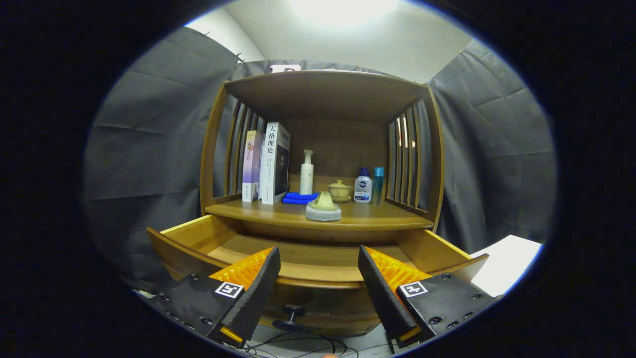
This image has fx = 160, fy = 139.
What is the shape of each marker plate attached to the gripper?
Each marker plate is square.
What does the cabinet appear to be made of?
Brown wood or wood-like board
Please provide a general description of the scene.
A two-fingered gripper faces a piece of furniture with an open shelf above a pulled-out drawer. Books, bottles, a small jar and a few other items stand on the shelf. Dark fabric hangs on both sides of the furniture.
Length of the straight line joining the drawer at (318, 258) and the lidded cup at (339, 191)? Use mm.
265 millimetres
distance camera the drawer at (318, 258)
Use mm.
348 millimetres
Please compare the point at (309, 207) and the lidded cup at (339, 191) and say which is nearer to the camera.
the point at (309, 207)
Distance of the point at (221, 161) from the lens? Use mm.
818 millimetres
